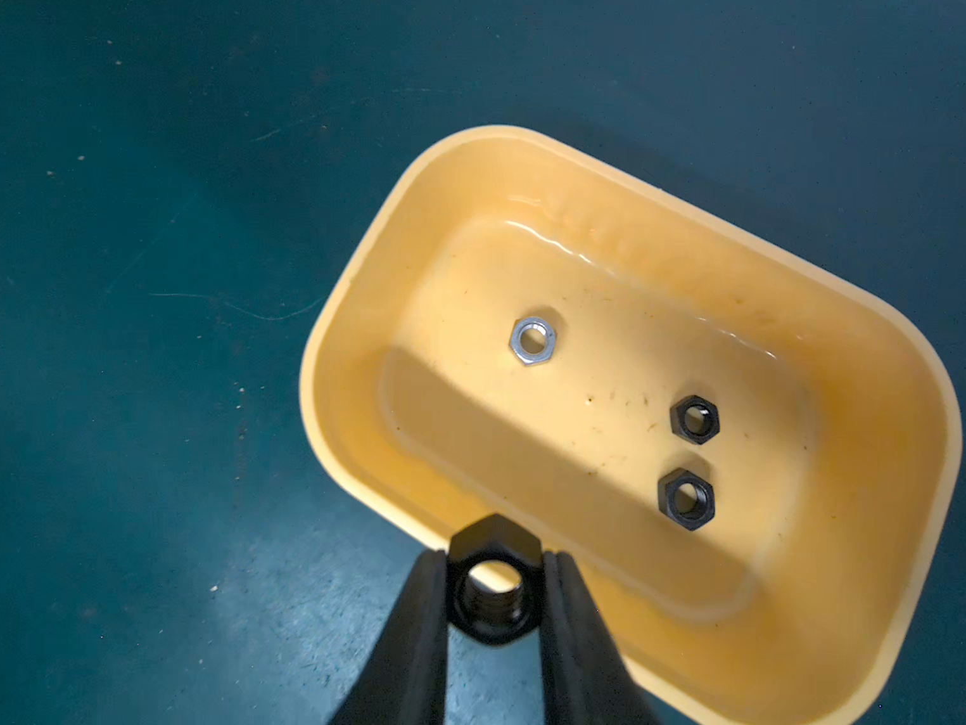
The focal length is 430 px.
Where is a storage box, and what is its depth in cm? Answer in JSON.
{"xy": [377, 274], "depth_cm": 19.7}
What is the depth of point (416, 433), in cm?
23.3
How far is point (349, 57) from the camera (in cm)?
29.0
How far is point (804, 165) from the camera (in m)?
0.259
